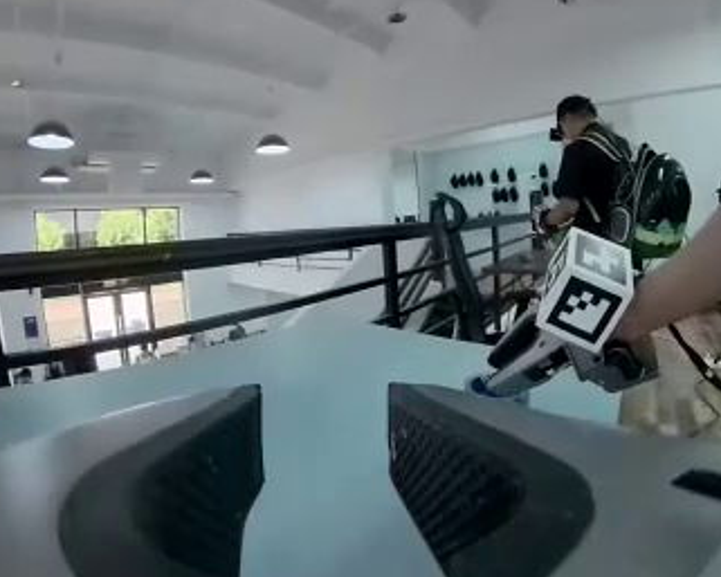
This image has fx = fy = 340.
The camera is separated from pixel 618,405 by 47.5 centimeters.
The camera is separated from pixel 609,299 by 25.9 centimeters.
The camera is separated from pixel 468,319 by 135.6 centimeters.
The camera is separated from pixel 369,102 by 494.4 centimeters.
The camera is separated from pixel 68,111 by 374.2 centimeters.
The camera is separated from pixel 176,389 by 58.2 centimeters.
